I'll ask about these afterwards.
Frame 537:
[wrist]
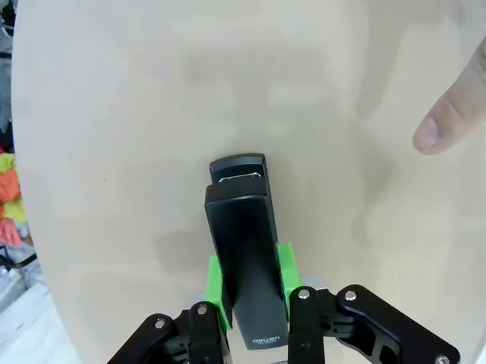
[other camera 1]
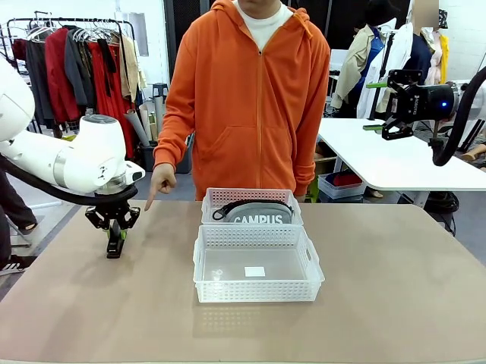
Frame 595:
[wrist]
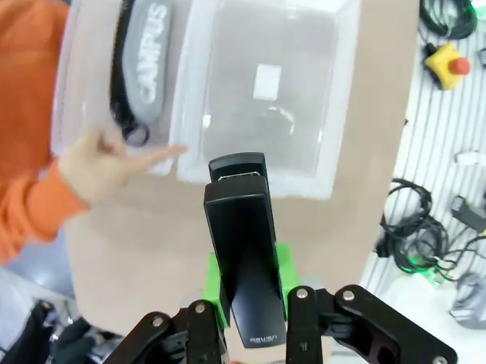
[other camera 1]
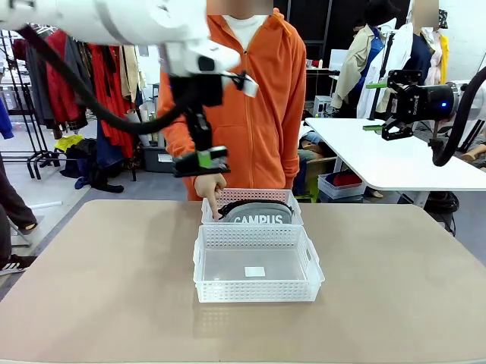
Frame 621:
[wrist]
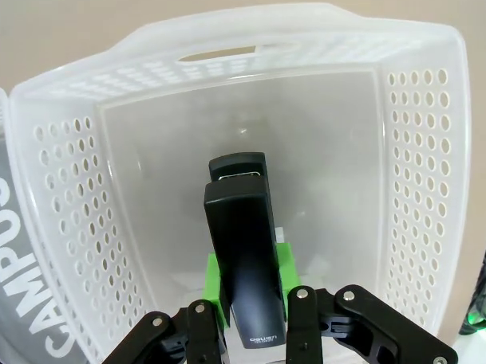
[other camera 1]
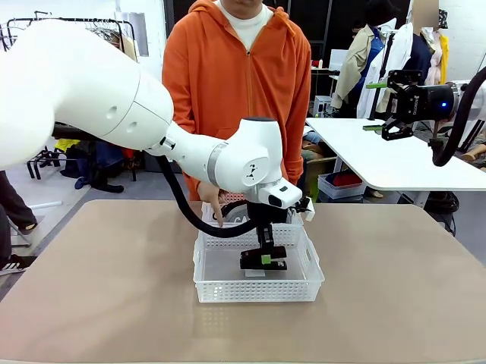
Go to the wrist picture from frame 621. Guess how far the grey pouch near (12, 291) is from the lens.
Its depth is about 14.9 cm.
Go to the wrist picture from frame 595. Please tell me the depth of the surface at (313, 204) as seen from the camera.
It's 46.4 cm away.
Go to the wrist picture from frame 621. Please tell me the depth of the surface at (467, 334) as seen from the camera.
It's 39.1 cm away.
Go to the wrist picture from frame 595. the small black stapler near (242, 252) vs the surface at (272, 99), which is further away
That would be the surface at (272, 99).
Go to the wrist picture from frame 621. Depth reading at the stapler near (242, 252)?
That's 12.2 cm.
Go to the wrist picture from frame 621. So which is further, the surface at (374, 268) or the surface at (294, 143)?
The surface at (374, 268), I'd say.
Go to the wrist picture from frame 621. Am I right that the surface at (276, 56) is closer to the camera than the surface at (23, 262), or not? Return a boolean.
True
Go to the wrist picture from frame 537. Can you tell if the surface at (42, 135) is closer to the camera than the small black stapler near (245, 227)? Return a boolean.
False
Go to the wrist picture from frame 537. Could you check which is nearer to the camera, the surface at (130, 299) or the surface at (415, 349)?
The surface at (415, 349), I think.
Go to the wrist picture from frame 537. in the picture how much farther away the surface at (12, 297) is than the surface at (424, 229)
Depth difference is 102.1 cm.
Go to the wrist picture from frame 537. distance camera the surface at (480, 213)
Somewhere near 16.5 cm.
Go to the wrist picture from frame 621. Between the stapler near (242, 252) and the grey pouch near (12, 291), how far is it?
About 17.4 cm apart.
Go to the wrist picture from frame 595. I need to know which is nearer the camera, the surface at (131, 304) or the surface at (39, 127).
The nearer one is the surface at (39, 127).
